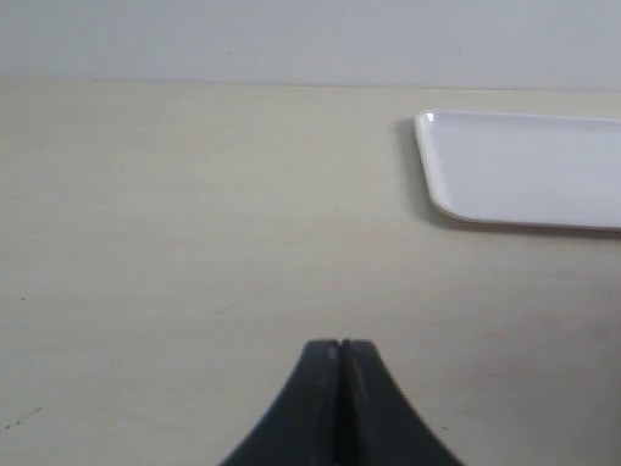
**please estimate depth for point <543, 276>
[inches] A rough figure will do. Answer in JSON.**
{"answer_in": 16}

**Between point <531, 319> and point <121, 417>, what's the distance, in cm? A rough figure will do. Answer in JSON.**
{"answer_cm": 25}

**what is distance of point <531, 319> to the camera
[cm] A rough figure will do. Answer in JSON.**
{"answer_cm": 38}

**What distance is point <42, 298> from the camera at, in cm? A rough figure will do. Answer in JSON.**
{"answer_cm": 38}

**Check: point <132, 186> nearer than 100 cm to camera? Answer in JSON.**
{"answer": true}

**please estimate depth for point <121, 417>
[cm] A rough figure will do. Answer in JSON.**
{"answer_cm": 32}

